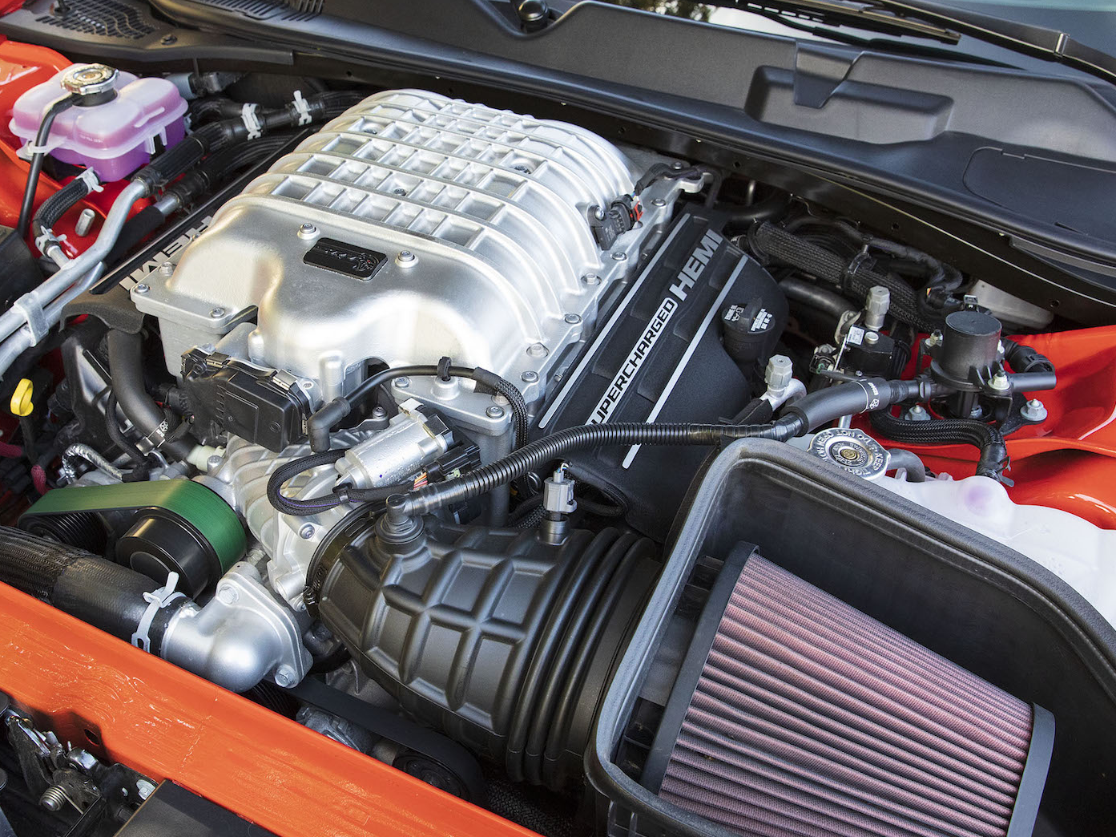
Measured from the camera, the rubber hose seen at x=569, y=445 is 980 mm away.
